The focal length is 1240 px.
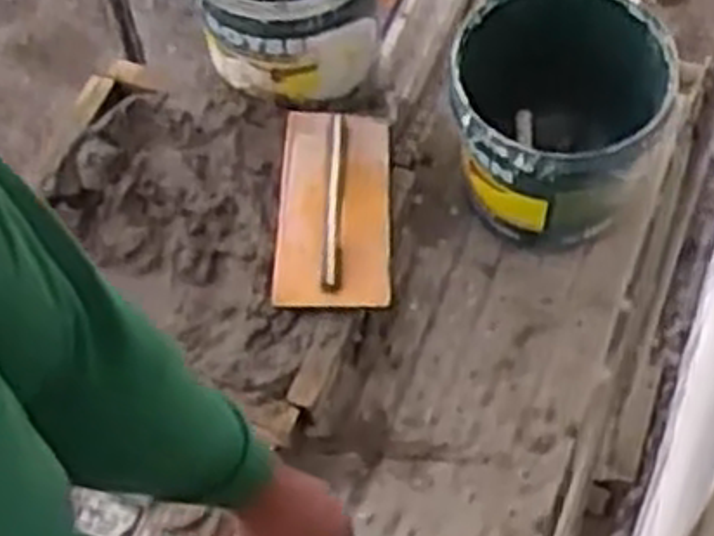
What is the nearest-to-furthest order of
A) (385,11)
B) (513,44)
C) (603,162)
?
1. (603,162)
2. (513,44)
3. (385,11)

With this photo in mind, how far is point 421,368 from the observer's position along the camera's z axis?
1.766m

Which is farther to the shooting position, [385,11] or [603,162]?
[385,11]

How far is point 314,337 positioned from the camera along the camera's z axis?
1.660m

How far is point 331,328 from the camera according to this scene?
5.441 ft

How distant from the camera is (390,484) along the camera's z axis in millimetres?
1691

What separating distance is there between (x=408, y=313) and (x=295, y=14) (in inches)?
17.46

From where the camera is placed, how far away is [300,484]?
830 millimetres

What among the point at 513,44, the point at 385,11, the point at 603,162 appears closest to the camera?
the point at 603,162

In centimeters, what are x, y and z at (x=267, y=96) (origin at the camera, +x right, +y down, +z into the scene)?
(-13.2, -25.5, 186.0)

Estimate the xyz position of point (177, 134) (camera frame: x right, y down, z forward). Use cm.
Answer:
(-26.1, -19.5, 183.2)

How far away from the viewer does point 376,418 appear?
1.721m

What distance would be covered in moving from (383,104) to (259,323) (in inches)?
17.78

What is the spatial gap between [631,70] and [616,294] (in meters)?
0.323

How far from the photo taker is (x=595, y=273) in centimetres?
181.8

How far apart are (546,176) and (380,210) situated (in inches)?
9.80

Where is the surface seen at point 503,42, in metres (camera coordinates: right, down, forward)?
(0.207, -0.318, 1.746)

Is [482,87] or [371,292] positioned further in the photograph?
[482,87]

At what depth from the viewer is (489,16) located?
1.695 metres

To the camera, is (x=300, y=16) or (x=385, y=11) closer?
(x=300, y=16)

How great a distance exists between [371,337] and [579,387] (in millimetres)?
304

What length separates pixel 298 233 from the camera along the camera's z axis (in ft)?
5.657

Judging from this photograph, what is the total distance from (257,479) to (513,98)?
3.976ft
